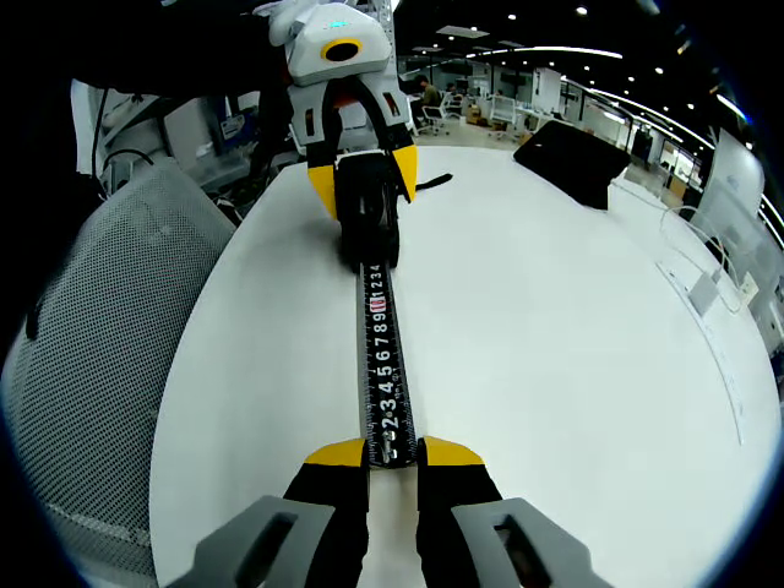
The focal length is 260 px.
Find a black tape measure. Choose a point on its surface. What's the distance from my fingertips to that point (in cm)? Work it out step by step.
Where the fingertips would meet: at (402, 429), depth ≈ 12.5 cm
Black tape measure: at (390, 434), depth ≈ 11.5 cm
Ahead = object depth − fingertip depth = 11.5 − 12.5 = -1.0 cm
Right of the fingertips ≈ -0.6 cm
Down from the fingertips ≈ -0.2 cm
Straight-line distance = √(ahead² + right² + down²) = √((-1.0)² + (-0.6)² + (-0.2)²) = 1.2 cm
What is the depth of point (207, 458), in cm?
11.7
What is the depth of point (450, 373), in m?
0.15
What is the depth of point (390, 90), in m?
0.15
